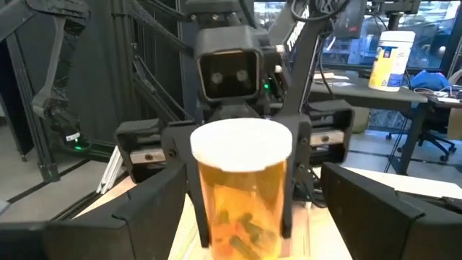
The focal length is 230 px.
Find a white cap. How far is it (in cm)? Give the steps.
Pixel: (238, 144)
Opposite edges: (191, 148), (291, 142)
Apparent size = sqrt((291 - 191)**2 + (148 - 142)**2) = 100 px
Physical size ~ 4.3 cm
Distance from the camera = focal length * physical size / apparent size = 230 * 4.3 / 100 = 9.9 cm
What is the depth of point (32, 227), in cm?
3.5
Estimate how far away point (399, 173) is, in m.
2.32
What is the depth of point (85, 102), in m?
0.62
